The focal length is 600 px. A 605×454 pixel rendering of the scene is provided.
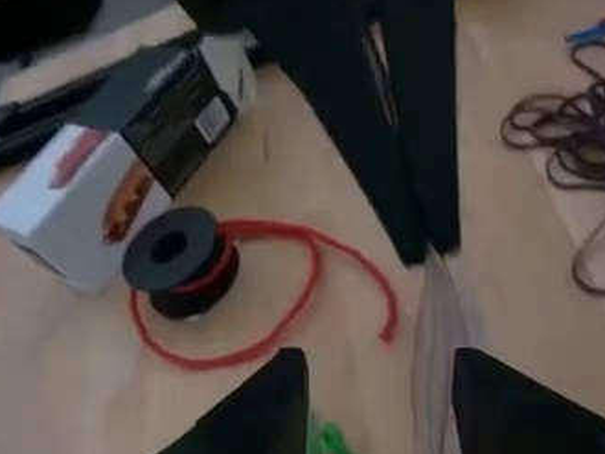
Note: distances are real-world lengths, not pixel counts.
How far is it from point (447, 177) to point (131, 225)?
0.368 meters

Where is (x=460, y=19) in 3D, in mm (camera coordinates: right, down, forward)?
(124, -162, 471)

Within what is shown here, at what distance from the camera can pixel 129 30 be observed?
68.5 centimetres

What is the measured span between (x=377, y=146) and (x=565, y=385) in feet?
0.715

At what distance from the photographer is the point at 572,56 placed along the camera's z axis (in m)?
0.397

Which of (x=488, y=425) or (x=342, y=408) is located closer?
(x=488, y=425)

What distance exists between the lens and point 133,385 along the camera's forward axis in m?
0.363

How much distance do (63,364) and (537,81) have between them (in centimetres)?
36.7

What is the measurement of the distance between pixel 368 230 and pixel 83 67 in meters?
0.445

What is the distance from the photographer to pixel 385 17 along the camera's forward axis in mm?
95

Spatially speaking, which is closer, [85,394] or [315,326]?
[315,326]

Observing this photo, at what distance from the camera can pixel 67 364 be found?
0.395 metres

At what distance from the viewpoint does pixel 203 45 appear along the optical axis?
1.492 feet

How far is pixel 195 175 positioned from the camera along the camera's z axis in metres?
0.472

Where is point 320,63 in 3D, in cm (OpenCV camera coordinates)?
(0.3, -2.6, 9.7)

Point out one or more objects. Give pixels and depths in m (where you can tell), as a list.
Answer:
- red cord spool (184, 265)
- box (120, 153): 0.414 m

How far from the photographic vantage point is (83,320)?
1.365ft

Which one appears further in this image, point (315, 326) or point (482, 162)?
point (482, 162)
